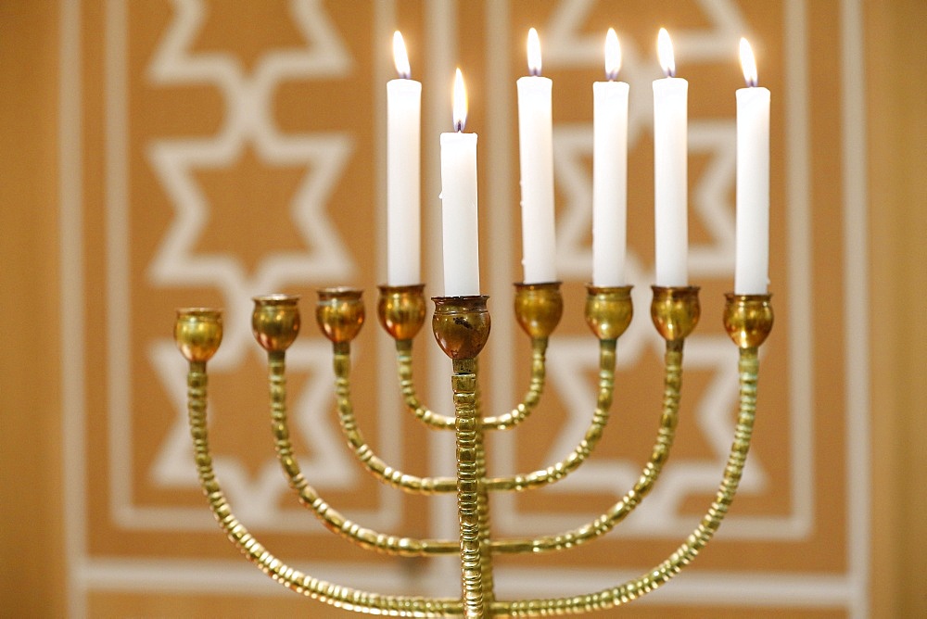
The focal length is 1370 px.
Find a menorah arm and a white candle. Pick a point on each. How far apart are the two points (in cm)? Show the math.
Menorah arm: at (641, 483), depth ≈ 57.8 cm
White candle: at (670, 170), depth ≈ 55.3 cm
Difference across the image ≈ 13.0 cm
Depth difference = 57.8 − 55.3 = 2.5 cm
Distance = √(difference across the image² + depth difference²) = √(13.0² + 2.5²) = 13.2 cm
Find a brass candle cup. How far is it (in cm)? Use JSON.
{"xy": [461, 325], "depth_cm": 49.4}
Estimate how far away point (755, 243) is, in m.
0.54
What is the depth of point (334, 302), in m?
0.57
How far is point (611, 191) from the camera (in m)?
0.56
